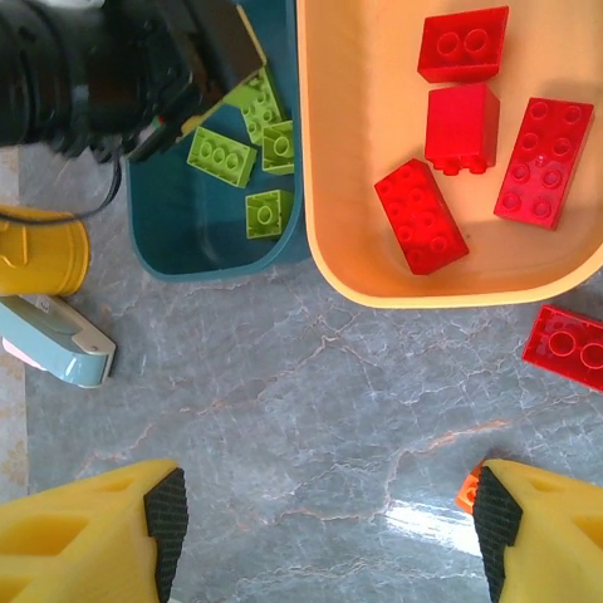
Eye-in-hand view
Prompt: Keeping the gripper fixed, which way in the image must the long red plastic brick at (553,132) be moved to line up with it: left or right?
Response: left

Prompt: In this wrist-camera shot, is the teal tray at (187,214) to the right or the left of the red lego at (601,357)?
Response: left

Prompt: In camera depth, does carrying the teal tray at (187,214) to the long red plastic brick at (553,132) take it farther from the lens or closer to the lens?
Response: closer

